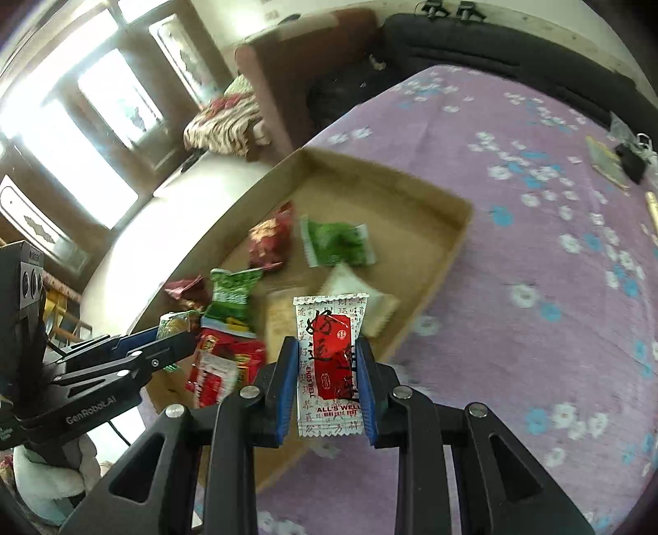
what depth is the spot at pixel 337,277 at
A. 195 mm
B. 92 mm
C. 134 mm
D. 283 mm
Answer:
A
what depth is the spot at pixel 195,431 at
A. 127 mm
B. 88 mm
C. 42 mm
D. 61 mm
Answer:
D
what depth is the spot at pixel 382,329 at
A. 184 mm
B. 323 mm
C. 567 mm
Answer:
A
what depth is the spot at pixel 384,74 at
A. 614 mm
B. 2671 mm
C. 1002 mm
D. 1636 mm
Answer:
C
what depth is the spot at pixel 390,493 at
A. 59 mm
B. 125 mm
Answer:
B
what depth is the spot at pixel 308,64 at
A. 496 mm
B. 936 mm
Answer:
B
